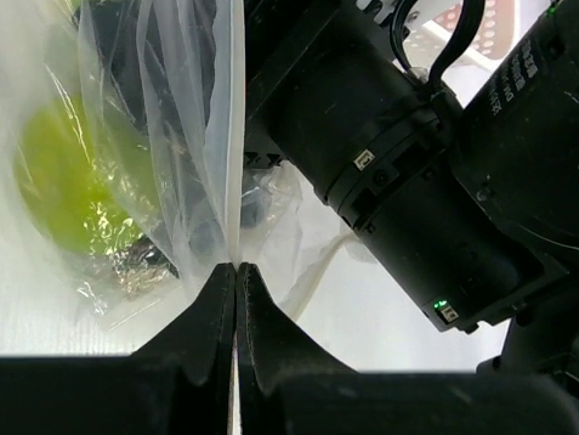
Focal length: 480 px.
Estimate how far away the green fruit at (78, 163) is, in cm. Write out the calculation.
Physical size ≈ 8.7 cm
Endpoints: (48, 106), (124, 248)
Apparent size = sqrt((124 - 48)^2 + (248 - 106)^2) = 161 px
Distance = focal length * physical size / apparent size = 480 * 8.7 / 161 = 25.9 cm
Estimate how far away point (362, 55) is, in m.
0.177
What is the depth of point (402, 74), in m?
0.179
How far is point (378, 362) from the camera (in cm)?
39.6
